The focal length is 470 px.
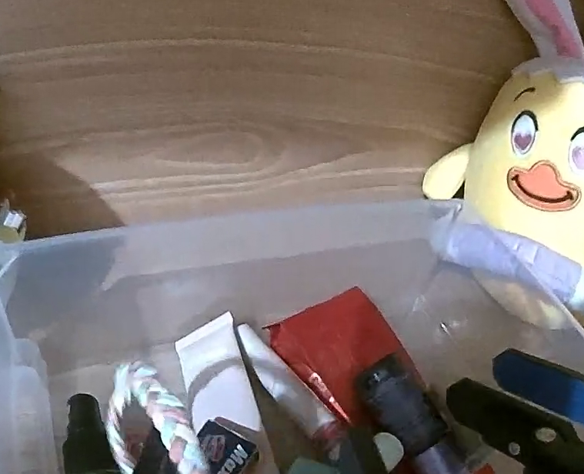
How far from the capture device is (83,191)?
268 millimetres

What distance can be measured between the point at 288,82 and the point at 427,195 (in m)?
0.14

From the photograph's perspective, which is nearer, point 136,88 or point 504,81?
point 136,88

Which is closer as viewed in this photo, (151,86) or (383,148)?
(151,86)

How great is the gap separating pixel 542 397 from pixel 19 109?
28.9 cm

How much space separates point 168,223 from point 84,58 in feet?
0.37

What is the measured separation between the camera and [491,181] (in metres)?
0.28

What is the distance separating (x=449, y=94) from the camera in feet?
1.05

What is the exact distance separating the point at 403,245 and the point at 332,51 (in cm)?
12.5

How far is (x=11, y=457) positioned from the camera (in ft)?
0.43

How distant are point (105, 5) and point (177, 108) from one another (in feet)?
0.25

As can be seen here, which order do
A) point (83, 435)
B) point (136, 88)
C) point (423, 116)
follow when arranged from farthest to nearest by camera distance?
point (423, 116), point (136, 88), point (83, 435)

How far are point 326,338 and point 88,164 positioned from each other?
0.17 meters

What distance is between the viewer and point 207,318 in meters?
0.24

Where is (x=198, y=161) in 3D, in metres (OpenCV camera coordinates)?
(-0.057, -0.048, 0.289)

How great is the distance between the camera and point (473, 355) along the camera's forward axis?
0.859ft

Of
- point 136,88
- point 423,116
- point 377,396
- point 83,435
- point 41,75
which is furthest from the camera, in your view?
point 423,116

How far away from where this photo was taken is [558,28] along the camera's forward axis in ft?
0.85

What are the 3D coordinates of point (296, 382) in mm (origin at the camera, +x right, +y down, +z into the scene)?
(2, 67, 211)

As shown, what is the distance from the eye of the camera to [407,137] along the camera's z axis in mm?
334

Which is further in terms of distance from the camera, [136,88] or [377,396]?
[136,88]

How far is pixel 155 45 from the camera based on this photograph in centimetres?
23.6

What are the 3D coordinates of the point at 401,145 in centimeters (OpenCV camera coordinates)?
(7.9, -6.8, 33.6)
